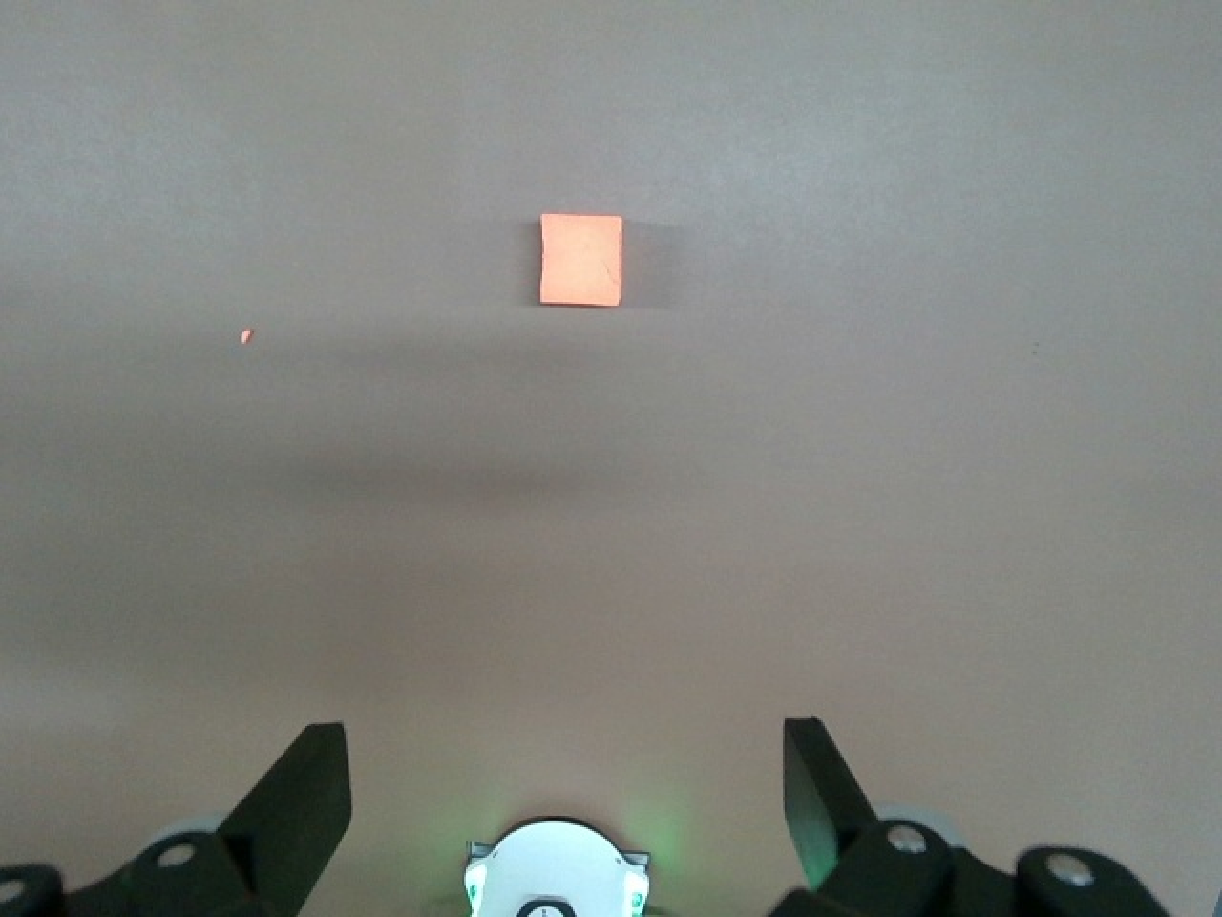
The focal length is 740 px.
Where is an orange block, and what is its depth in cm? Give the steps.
Pixel: (583, 247)
Edge pixels: (581, 214), (581, 304)
Size in the image = 304 - 214 = 90 px
Real size ≈ 6.8 cm
Depth = focal length · real size / size in the image = 740 · 6.8 / 90 = 55.9 cm
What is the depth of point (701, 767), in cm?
72.4
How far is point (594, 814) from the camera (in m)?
0.75
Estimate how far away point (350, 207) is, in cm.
58.9
